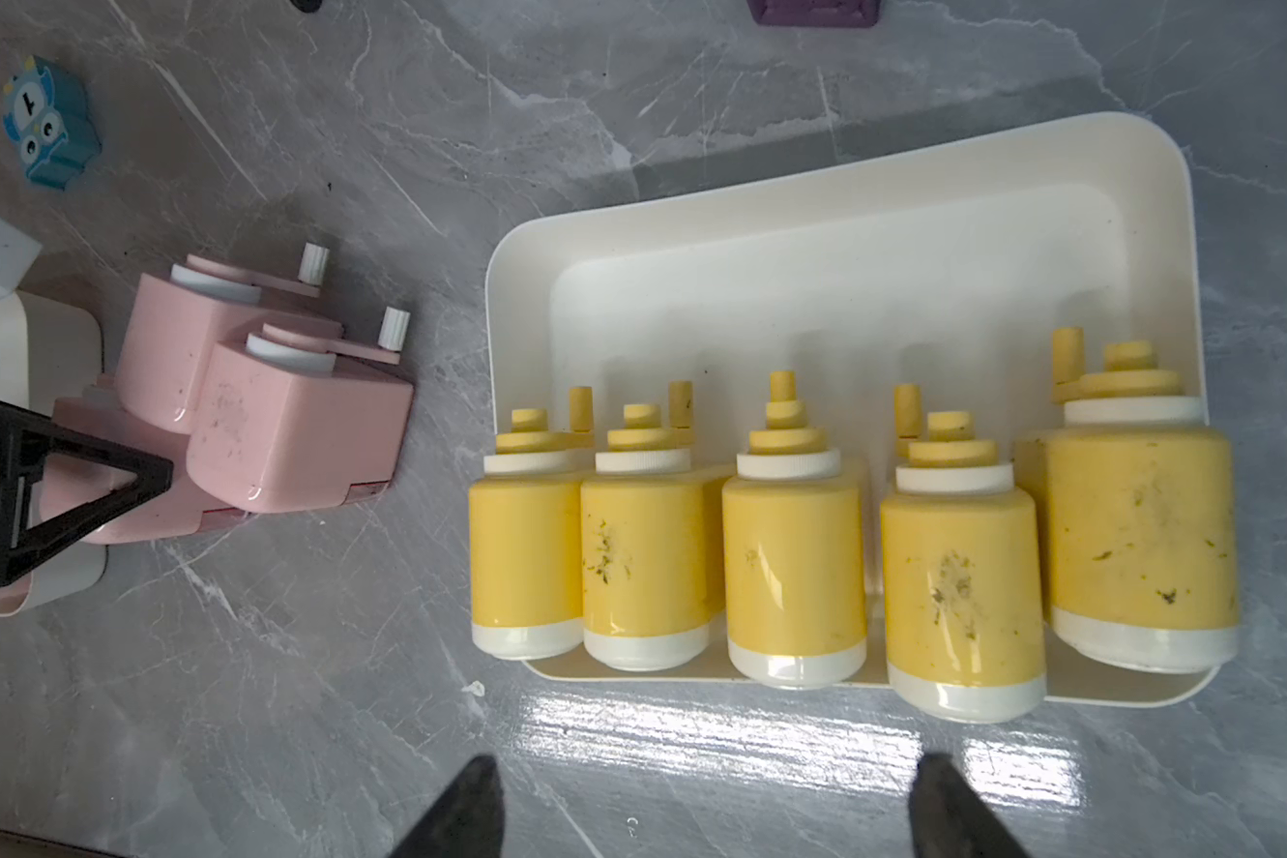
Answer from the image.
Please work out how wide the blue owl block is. 54 millimeters
